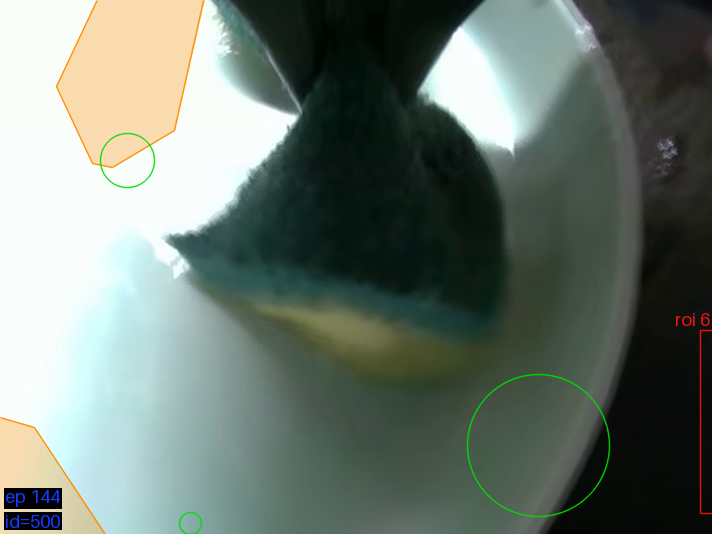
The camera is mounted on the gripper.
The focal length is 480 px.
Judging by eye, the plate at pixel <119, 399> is 0.08 meters from the camera.
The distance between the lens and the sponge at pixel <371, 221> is 0.08 meters.
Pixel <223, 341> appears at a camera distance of 0.09 meters.
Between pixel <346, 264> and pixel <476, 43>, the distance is 0.07 meters.
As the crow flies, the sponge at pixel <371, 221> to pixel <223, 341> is 0.04 meters.
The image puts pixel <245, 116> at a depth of 0.11 meters.
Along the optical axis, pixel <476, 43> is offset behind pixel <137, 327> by 0.02 meters.
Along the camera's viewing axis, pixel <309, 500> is 0.08 meters out.
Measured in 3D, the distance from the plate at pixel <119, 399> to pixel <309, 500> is 0.04 meters.
